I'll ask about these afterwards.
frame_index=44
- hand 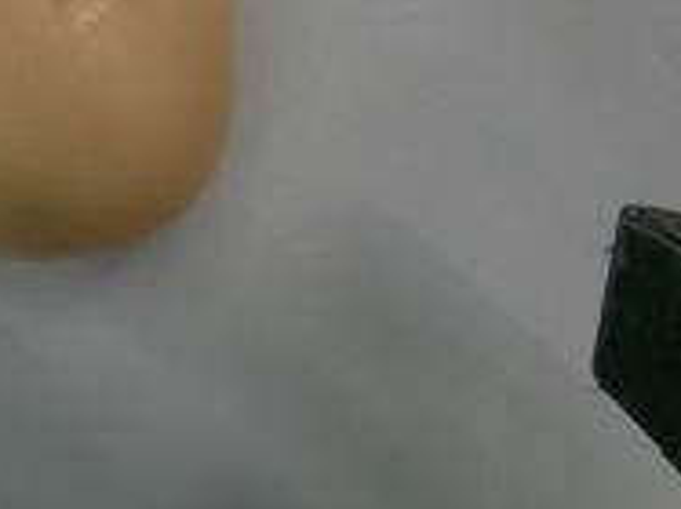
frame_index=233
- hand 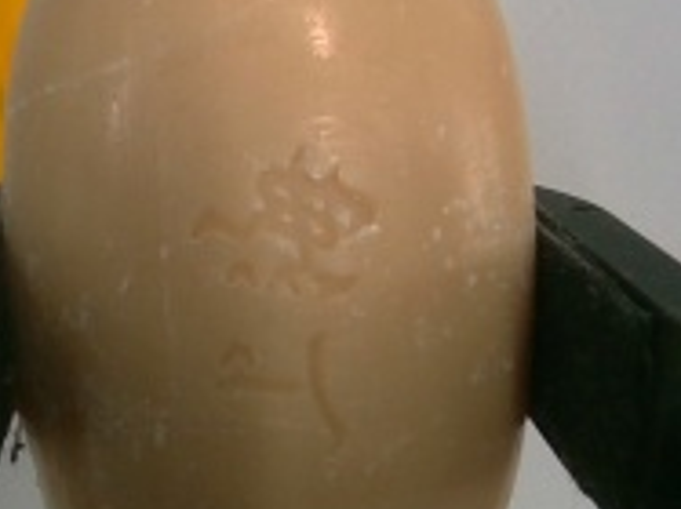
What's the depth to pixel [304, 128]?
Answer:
About 6.8cm
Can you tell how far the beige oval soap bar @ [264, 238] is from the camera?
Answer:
About 6.8cm
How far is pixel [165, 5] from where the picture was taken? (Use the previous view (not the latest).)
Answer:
About 10.1cm
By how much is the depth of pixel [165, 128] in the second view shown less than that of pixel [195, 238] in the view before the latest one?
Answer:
6.1cm
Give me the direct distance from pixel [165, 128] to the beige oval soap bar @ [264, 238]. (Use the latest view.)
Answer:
About 1.3cm
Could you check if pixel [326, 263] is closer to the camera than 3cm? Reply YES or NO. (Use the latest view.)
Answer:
NO
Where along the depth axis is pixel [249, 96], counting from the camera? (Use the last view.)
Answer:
About 6.7cm
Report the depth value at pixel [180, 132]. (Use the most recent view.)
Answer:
About 6.7cm
